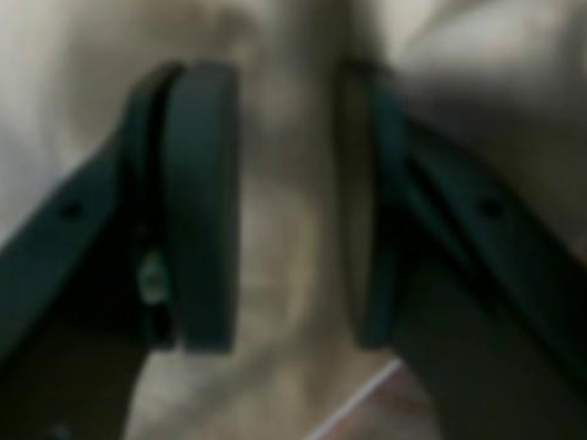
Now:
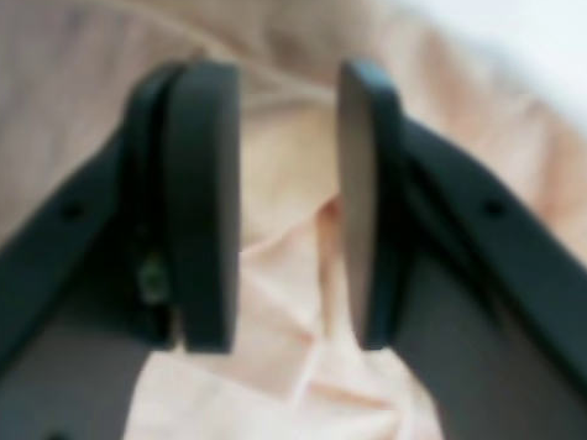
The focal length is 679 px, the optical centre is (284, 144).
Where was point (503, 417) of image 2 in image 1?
on the gripper
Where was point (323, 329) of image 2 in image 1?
hidden
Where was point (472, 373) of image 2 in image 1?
on the gripper
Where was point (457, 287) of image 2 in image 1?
on the gripper
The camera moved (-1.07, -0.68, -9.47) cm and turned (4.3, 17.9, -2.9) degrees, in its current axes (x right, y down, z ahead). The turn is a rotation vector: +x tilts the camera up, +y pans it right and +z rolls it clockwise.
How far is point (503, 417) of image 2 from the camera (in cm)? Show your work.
Same point in image 1: it moves with the camera, so can't triangulate
Depth ≈ 7.1 cm
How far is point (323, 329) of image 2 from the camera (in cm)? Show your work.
Same point in image 1: hidden, so can't triangulate
Depth ≈ 21.5 cm
